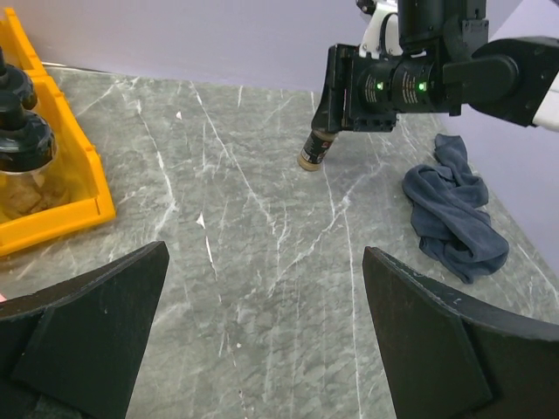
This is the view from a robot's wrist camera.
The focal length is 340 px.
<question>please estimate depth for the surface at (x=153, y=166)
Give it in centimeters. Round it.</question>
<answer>46 cm</answer>
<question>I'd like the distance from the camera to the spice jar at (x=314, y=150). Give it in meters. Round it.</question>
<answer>0.52 m</answer>
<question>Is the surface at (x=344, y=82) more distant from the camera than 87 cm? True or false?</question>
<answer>False</answer>
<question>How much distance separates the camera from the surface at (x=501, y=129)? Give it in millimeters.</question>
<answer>703 mm</answer>
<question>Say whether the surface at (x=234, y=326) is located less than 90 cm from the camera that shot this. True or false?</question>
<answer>True</answer>
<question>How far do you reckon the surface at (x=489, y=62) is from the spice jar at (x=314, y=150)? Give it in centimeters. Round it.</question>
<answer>28 cm</answer>
